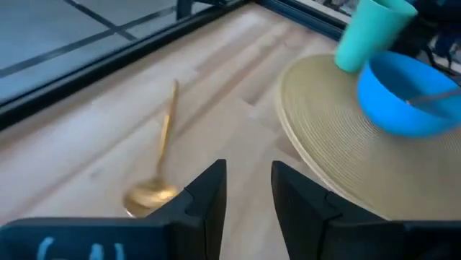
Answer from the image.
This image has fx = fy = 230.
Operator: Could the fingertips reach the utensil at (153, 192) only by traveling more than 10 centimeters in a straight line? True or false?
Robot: True
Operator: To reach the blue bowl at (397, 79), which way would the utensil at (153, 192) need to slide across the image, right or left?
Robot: right
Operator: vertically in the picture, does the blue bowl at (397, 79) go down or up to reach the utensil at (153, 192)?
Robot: down
